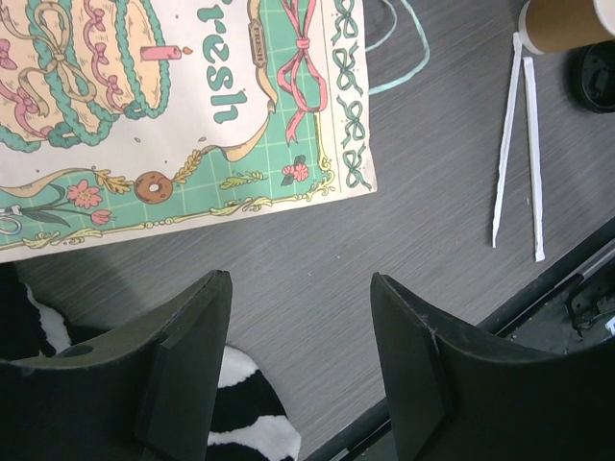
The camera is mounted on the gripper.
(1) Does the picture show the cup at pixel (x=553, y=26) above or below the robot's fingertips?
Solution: Above.
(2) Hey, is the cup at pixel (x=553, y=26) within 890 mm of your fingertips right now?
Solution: Yes.
